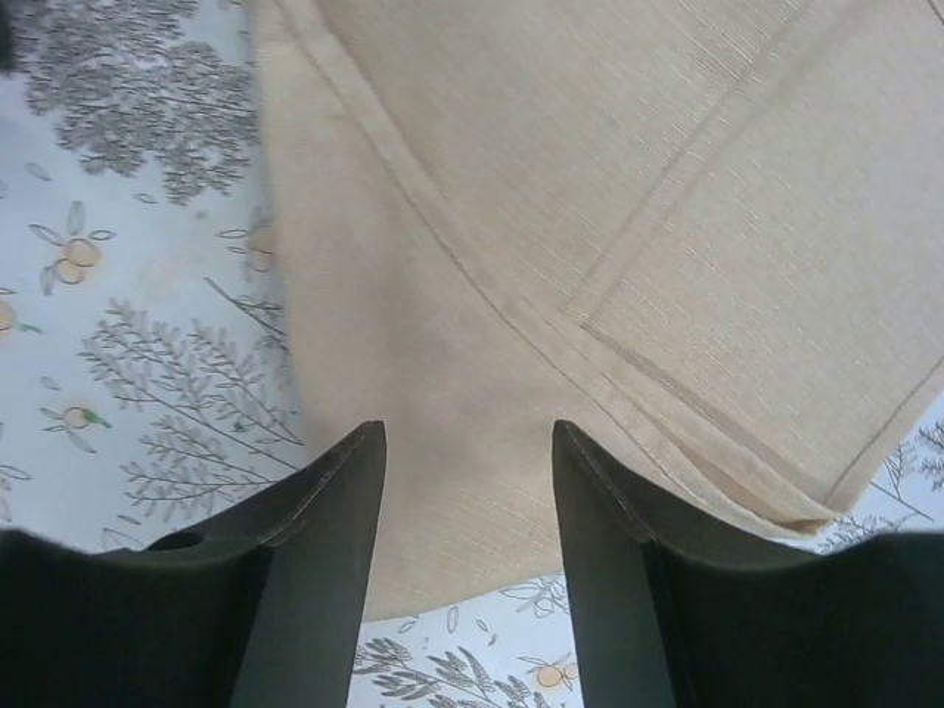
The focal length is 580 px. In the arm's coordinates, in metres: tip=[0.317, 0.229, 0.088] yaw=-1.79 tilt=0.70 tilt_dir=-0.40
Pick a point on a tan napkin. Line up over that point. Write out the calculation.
Tan napkin: at (646, 221)
Going straight down, the gripper lands at: (440, 375)
Offset right in the picture ~ 0.079 m
Offset up in the picture ~ 0.058 m
Picture right, in the arm's axes = (cos(yaw), sin(yaw)) = (cos(-1.79), sin(-1.79)) = (-0.217, -0.976)
Picture up, in the arm's axes = (-sin(yaw), cos(yaw)) = (0.976, -0.217)
Move = offset right * picture right + offset up * picture up = 0.079 * (-0.217, -0.976) + 0.058 * (0.976, -0.217) = (0.039, -0.090) m
New position = tip + move = (0.317, 0.229) + (0.039, -0.090) = (0.356, 0.139) m
Distance to move = sqrt(0.039**2 + (-0.090)**2) = 0.098 m
Lined up already (within 0.02 m)? 0.098 >= 0.02, so no
